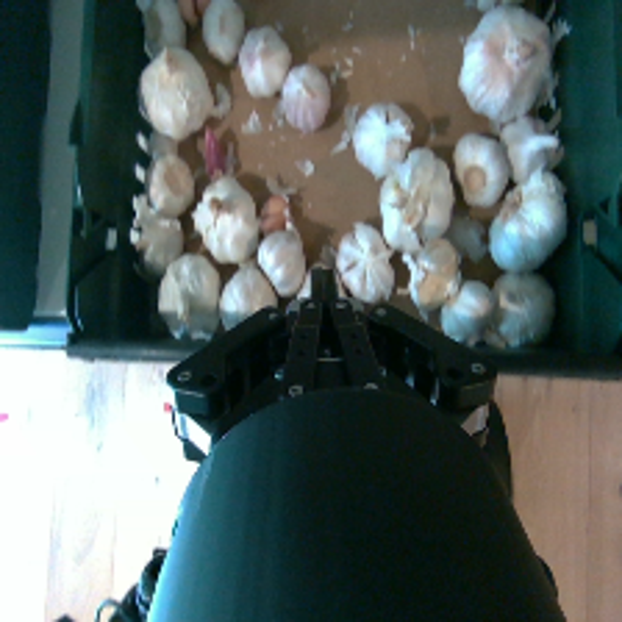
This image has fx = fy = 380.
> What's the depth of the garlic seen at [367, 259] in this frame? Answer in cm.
27.6cm
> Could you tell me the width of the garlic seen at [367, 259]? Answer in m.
0.038m
